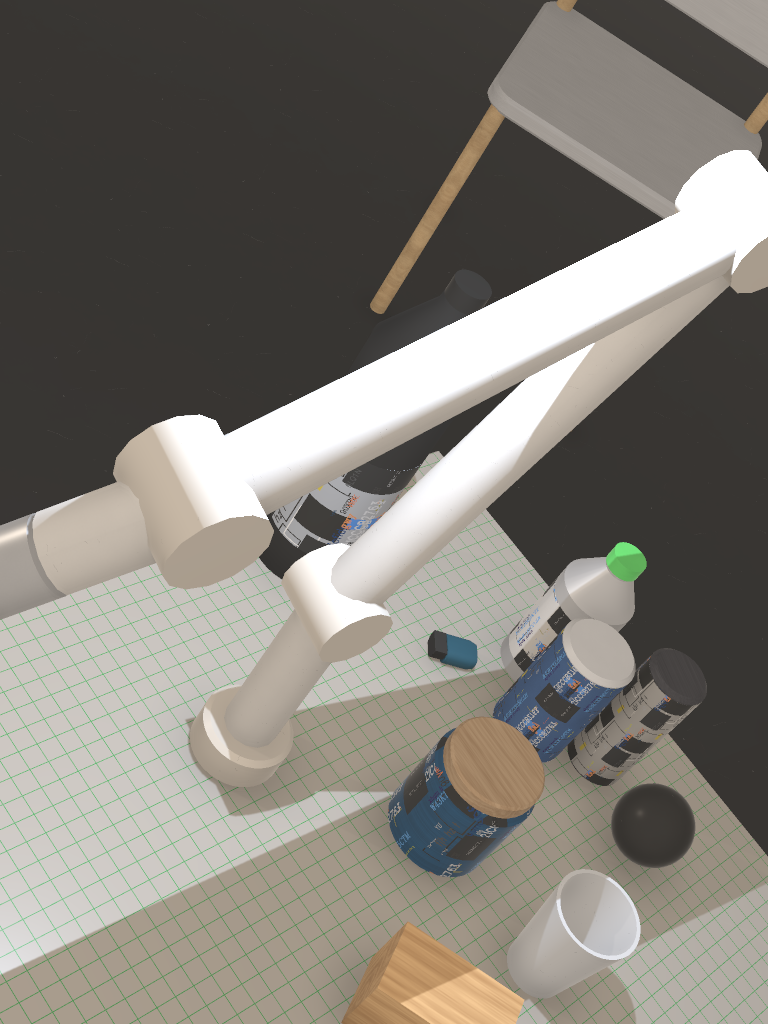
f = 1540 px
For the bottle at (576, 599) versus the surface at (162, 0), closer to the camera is the bottle at (576, 599).
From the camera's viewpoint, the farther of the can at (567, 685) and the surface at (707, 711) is the surface at (707, 711).
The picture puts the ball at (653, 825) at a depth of 3.9 feet.
